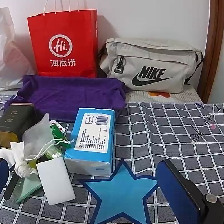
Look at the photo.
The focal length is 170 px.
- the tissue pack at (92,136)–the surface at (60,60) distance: 36.4 centimeters.
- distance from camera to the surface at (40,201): 28.0 centimeters.
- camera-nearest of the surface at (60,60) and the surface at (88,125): The surface at (88,125).
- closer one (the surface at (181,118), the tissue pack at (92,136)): The tissue pack at (92,136).
